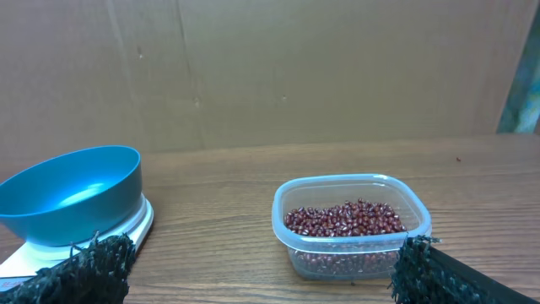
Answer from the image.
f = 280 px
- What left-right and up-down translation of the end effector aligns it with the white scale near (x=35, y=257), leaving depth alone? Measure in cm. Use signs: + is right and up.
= -27.7, -17.8
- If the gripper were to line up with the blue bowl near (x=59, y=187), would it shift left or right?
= left
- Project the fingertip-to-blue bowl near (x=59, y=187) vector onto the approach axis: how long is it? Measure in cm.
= 26.6
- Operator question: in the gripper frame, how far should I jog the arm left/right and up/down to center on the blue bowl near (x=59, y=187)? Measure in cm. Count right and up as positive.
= -30.7, -14.3
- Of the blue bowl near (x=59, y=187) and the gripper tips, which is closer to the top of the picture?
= the blue bowl near (x=59, y=187)
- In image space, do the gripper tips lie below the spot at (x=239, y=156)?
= yes
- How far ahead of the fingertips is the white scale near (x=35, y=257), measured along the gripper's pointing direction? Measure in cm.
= 16.7
